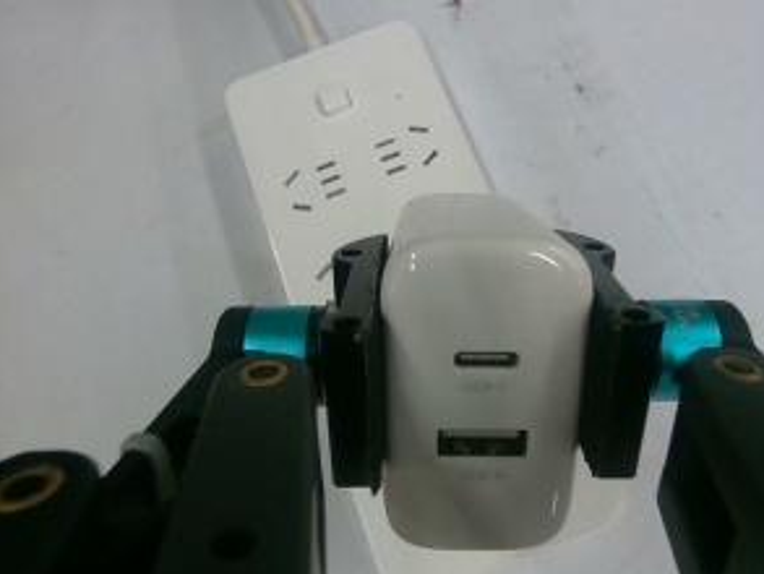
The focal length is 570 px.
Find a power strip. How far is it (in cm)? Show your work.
Position in the image: (355, 147)
Edge pixels: (259, 199), (458, 122)
Size in pixels = sqrt((458 - 259)**2 + (199 - 122)**2) = 213 px
Physical size ~ 8.4 cm
Distance = focal length * physical size / size in pixels = 570 * 8.4 / 213 = 22.5 cm
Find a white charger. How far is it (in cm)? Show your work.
Position in the image: (486, 290)
Edge pixels: (387, 371), (580, 371)
Size in pixels = 580 - 387 = 193 px
Physical size ~ 3.2 cm
Distance = focal length * physical size / size in pixels = 570 * 3.2 / 193 = 9.5 cm
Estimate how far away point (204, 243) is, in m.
0.251
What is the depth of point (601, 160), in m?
0.244
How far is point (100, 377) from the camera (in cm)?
24.1
